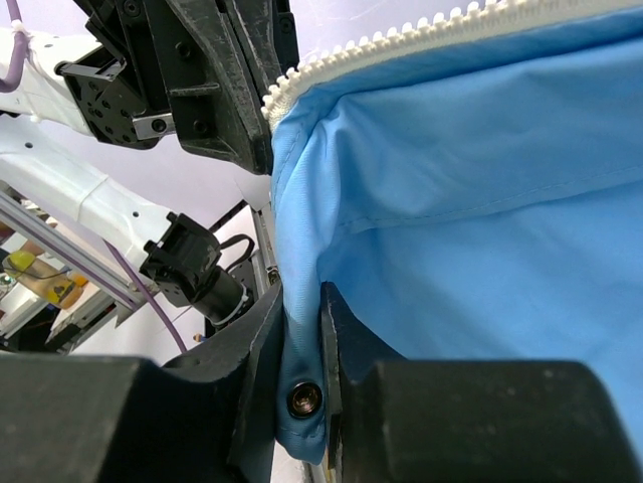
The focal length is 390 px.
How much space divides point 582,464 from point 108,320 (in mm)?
984

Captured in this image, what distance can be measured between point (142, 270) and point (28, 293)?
0.973 meters

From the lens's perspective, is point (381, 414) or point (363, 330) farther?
point (363, 330)

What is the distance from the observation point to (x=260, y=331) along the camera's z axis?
0.313ft

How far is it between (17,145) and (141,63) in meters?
0.302

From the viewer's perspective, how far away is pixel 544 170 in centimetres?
19.5

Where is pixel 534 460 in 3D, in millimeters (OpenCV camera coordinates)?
(16, 16, 29)

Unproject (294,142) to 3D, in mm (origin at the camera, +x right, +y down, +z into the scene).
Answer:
(-9, -34, 129)

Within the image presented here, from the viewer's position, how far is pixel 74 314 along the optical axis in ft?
3.069

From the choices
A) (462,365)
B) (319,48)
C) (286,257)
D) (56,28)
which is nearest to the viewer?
(462,365)

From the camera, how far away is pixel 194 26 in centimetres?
13.2

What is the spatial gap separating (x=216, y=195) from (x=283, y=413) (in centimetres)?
72.5

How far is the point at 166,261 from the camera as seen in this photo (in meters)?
0.444

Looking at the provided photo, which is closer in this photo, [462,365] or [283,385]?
[462,365]

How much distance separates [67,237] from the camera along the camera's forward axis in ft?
2.428

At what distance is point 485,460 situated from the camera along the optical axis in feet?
0.096

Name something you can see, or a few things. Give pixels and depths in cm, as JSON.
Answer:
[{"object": "metal snap", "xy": [304, 399], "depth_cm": 10.6}]

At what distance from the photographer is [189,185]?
0.760 m
